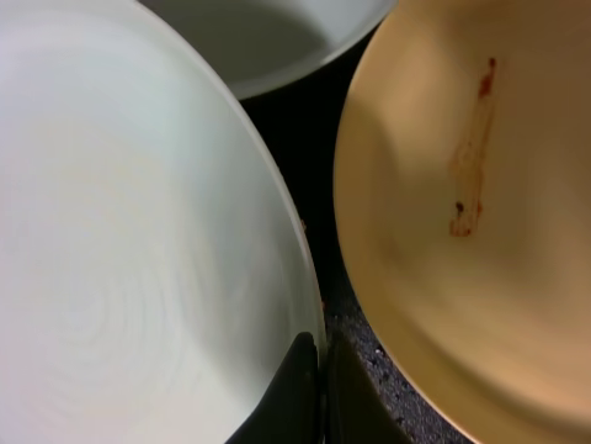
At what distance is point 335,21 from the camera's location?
5.67 inches

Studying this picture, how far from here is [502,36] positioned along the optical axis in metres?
0.13

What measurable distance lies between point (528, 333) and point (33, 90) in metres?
0.17

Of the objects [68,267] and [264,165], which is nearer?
[264,165]

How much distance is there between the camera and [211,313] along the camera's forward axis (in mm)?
117

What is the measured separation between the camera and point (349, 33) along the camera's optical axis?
0.464 feet

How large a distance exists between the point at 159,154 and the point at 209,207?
2.1cm

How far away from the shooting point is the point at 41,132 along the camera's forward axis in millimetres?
123

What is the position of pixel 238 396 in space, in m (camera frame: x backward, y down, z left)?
(-0.119, 0.052, 0.017)

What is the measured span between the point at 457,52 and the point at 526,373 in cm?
10.8

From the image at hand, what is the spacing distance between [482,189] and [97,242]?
0.412ft

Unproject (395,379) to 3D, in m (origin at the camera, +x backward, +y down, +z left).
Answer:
(-0.144, 0.057, -0.037)

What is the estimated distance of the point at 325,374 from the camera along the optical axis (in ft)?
0.24

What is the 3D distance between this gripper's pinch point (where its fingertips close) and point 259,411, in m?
0.04

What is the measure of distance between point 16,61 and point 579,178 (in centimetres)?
17.7

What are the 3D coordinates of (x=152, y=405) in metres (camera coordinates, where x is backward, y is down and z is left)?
(-0.130, 0.059, 0.046)

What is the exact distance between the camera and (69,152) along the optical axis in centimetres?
12.2

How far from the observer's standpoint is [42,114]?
0.396ft

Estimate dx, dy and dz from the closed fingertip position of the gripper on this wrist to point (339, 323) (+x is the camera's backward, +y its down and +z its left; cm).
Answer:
(-5.3, 0.3, -1.1)

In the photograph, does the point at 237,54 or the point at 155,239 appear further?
the point at 237,54

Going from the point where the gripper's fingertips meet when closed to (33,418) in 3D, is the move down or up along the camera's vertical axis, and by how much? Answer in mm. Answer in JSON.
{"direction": "down", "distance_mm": 35}

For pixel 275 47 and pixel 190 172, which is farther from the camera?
pixel 275 47

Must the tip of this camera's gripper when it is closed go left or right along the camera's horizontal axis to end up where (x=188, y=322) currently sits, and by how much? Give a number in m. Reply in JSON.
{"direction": "left", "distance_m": 0.036}

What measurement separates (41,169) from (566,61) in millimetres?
173

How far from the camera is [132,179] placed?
0.12m
